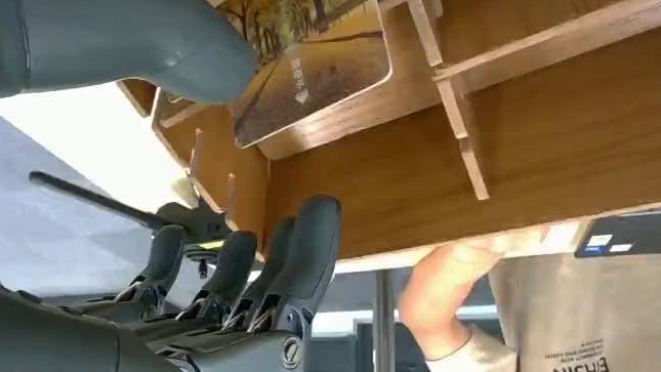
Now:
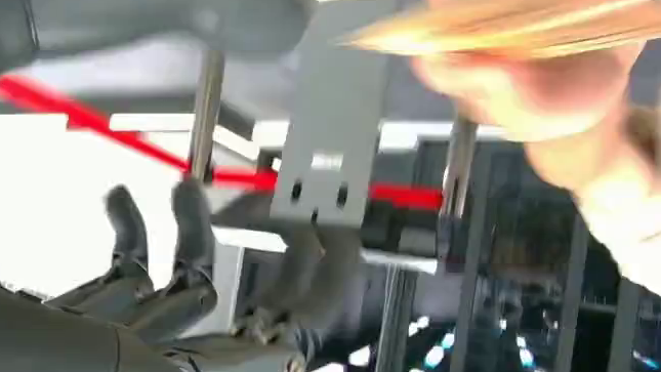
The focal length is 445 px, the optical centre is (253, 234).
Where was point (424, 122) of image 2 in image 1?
[357, 310]
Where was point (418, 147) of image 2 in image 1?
[356, 329]
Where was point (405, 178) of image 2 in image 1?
[348, 363]
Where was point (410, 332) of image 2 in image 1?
out of view
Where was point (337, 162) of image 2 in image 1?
out of view
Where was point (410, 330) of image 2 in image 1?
out of view
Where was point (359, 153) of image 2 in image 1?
out of view
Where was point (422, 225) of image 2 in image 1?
out of view
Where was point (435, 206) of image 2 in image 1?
out of view
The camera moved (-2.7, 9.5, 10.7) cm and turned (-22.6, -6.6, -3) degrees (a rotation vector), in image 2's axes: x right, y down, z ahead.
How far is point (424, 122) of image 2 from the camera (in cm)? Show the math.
Same point in image 1: (357, 310)
Lens distortion: small
With the camera's turn undone = (357, 310) rotated by (22.6, 6.6, 3) degrees = (415, 139)
Parallax in y = 139 − 122 = 17 px
Pixels from centre = 139 − 234 = -95 px
Depth = (focal length × move down − pixels from centre × move ahead) ÷ parallax = (445 × 9.5 − (-95) × 10.7) ÷ 17 = (4227.5 − (-1016.5)) ÷ 17 = 5244 ÷ 17 = 308.5 cm
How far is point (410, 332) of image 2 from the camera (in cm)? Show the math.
Same point in image 1: out of view, so can't triangulate
Depth by eye ≈ 330.8 cm
